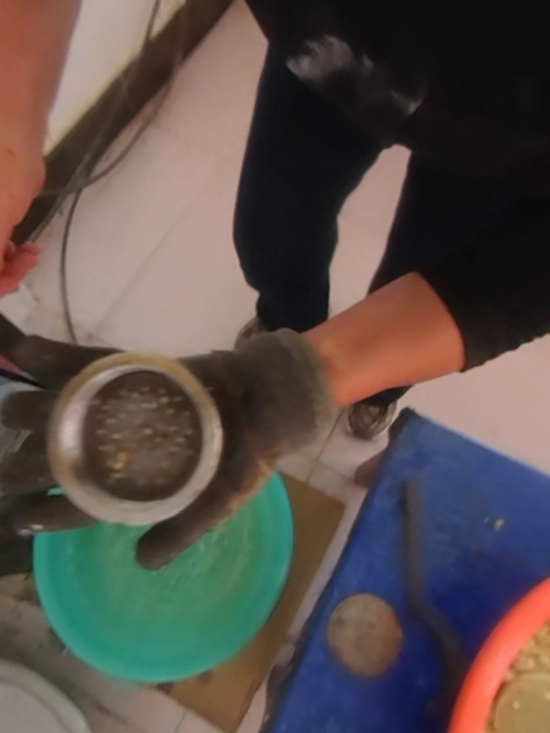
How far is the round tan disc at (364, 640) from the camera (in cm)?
55.2
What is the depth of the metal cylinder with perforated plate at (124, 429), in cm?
31.2
